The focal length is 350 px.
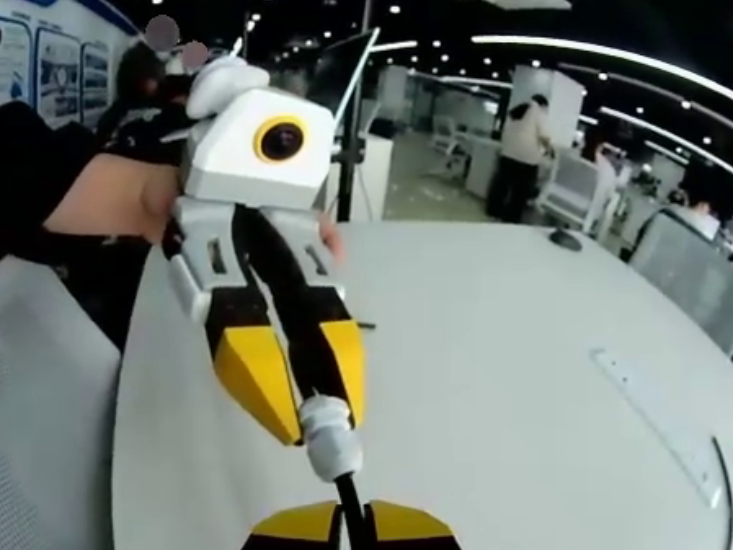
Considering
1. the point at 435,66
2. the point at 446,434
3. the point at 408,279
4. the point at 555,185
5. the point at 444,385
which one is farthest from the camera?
the point at 435,66

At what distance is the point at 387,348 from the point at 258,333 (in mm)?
246

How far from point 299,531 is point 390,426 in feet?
0.711

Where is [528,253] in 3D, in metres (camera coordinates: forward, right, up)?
(0.695, 0.350, 0.057)

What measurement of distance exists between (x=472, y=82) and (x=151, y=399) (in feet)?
20.292

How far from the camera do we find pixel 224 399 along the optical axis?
27.5 centimetres

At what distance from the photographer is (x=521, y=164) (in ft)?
9.677

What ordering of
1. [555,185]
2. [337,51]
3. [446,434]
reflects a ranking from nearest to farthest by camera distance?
[446,434]
[337,51]
[555,185]

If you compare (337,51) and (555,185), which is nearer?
(337,51)

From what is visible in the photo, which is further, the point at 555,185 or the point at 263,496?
the point at 555,185

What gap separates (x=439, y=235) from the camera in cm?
68.5

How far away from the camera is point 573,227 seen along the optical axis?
2.348 metres

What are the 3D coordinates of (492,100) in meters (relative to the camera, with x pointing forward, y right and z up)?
(4.999, 2.105, 2.985)

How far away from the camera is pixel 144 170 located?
0.770ft

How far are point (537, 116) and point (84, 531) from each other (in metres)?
3.626

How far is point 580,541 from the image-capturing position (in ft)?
0.592

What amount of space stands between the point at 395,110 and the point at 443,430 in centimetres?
570.9

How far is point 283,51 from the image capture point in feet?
13.251

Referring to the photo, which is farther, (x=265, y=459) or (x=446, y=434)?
(x=446, y=434)

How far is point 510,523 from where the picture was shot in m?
0.200

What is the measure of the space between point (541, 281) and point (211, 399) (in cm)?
56.6

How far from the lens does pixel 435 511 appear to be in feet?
0.682

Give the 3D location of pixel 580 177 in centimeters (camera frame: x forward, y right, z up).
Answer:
(224.5, 164.9, 82.6)
